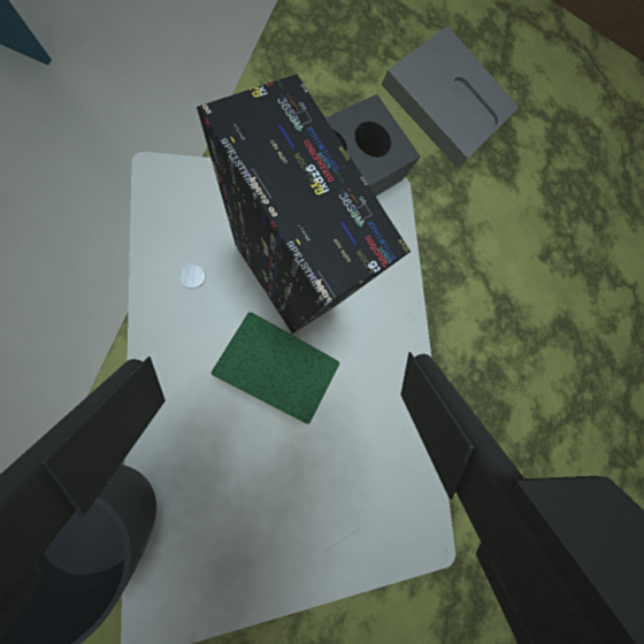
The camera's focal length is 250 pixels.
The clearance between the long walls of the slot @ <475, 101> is 1.1 inches.
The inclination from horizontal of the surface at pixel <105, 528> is 0 degrees.
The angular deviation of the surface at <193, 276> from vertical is 90 degrees.
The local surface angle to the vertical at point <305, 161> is 90 degrees.
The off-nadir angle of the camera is 15 degrees.
